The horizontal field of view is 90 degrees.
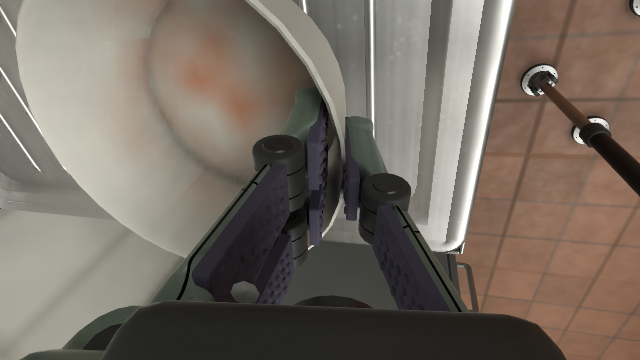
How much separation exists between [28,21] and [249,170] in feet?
0.389

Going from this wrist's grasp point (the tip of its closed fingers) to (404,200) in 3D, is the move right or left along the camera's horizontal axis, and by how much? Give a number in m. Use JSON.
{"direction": "right", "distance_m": 0.019}

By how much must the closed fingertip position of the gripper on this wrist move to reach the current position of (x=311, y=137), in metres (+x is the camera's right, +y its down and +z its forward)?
(-0.008, -0.002, -0.035)

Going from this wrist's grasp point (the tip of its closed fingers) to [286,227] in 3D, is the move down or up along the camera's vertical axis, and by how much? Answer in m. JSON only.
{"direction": "down", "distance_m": 0.026}

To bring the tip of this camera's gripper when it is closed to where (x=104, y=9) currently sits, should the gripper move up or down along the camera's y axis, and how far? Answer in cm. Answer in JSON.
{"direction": "up", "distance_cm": 6.0}

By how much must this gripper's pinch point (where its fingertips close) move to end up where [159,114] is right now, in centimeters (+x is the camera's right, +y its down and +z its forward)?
(-10.3, -2.9, 6.3)

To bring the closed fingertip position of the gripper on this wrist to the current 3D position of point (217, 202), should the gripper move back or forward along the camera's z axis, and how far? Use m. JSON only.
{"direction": "forward", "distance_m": 0.065}

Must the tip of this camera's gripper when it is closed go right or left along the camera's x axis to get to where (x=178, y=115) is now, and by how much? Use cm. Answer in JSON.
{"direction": "left", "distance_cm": 9.1}

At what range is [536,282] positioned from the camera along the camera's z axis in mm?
1469

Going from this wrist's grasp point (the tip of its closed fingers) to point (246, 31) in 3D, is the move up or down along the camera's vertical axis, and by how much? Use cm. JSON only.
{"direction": "up", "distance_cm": 6.0}

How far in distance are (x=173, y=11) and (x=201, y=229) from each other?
0.375ft

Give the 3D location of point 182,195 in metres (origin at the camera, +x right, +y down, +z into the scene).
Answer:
(-0.082, 0.009, 0.192)

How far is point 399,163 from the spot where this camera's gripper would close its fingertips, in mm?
149

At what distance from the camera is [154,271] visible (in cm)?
78.4

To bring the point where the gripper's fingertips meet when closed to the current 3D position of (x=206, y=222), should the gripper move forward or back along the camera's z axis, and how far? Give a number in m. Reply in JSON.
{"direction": "forward", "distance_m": 0.055}

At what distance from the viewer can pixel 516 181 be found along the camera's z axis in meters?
1.211

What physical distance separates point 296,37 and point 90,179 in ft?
0.440

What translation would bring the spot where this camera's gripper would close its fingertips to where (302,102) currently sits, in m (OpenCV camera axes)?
(-0.012, -0.018, -0.013)

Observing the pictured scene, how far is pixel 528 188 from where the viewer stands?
3.989ft

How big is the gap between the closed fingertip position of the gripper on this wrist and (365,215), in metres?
0.041
